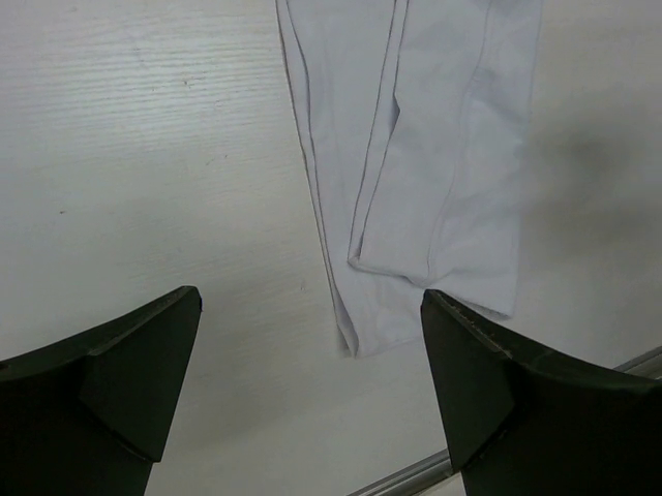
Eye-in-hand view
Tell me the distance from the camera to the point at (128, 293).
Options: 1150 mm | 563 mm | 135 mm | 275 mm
275 mm
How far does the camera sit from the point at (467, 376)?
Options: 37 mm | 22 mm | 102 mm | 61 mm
102 mm
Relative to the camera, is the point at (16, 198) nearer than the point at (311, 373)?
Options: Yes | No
Yes
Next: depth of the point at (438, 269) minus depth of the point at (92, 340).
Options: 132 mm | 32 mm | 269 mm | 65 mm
269 mm
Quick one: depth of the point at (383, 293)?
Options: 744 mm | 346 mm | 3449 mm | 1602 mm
346 mm
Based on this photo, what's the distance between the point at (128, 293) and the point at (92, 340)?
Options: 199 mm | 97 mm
199 mm
